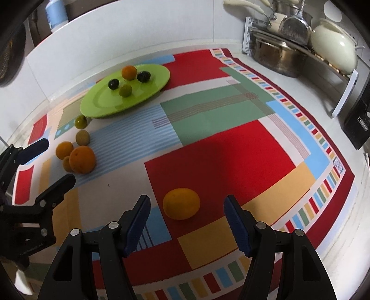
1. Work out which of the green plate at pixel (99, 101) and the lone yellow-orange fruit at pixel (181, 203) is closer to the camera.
The lone yellow-orange fruit.
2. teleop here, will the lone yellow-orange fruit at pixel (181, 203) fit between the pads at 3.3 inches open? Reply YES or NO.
YES.
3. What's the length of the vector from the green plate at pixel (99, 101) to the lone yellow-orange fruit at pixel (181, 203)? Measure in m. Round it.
0.29 metres.
